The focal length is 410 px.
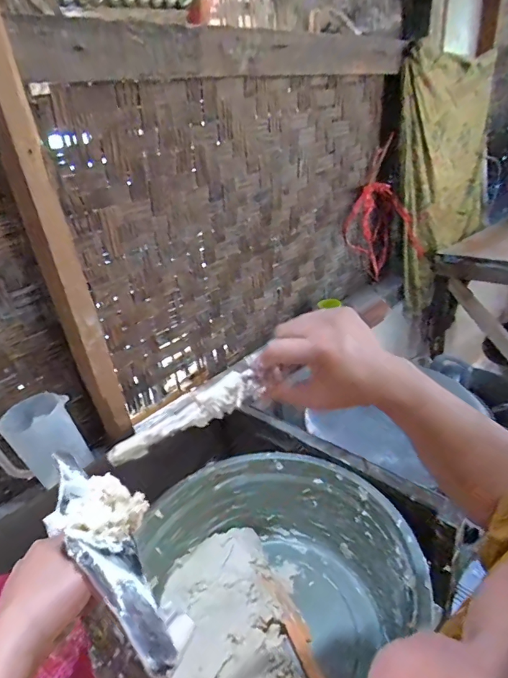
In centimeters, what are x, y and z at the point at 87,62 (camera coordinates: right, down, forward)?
(-27.7, -46.1, 67.8)

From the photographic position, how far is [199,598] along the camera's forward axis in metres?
0.632

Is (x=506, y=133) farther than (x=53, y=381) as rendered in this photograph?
Yes

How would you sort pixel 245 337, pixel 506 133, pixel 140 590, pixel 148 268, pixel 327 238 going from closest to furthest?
pixel 140 590 → pixel 148 268 → pixel 245 337 → pixel 327 238 → pixel 506 133

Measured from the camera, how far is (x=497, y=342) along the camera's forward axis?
1.481 meters

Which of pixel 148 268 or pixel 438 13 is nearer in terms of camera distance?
pixel 148 268

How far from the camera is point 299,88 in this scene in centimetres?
107.3

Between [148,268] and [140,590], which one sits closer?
[140,590]

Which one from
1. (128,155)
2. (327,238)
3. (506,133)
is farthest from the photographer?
(506,133)

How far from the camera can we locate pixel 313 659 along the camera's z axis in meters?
0.575

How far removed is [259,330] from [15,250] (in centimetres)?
72.2

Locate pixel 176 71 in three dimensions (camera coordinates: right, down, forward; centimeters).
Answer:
(-15.1, -52.0, 79.4)

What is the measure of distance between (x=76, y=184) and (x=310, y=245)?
73.1 centimetres

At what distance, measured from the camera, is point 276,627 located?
0.605m

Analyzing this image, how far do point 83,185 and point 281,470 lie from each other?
637mm

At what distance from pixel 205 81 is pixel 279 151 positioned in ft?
0.949

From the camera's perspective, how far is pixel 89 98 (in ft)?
2.353

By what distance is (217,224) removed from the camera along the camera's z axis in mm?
1027

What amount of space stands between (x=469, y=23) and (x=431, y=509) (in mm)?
1763

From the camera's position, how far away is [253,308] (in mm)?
1198

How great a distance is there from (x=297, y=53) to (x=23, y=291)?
831mm

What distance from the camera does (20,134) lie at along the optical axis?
0.584 m

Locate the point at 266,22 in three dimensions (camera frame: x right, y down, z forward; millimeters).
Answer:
(31, -803, 1034)
